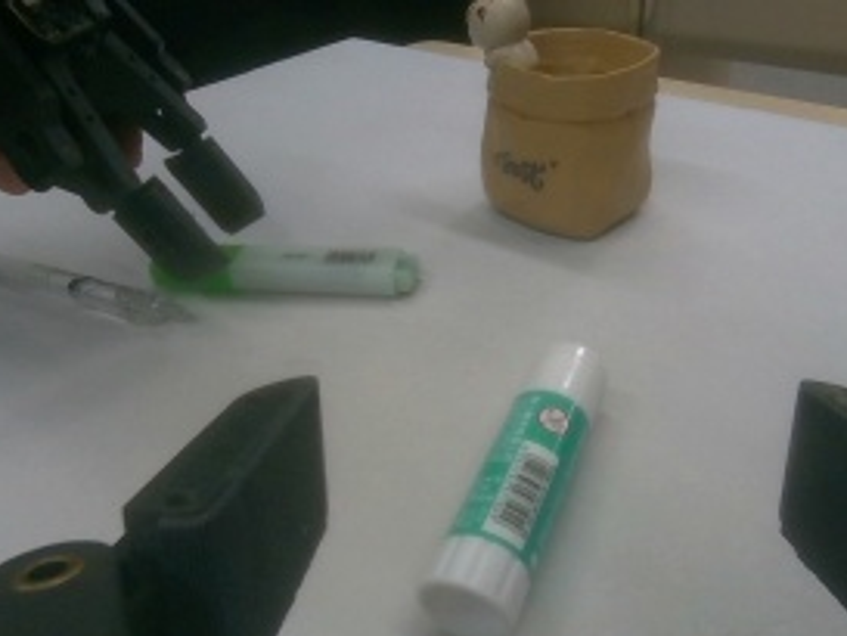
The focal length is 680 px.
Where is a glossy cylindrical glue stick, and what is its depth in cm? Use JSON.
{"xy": [476, 581], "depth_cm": 16.0}
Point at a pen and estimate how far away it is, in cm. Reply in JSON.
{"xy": [128, 302], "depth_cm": 29.8}
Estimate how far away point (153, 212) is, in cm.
25.5
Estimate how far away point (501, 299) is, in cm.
29.3
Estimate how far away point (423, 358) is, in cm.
26.5
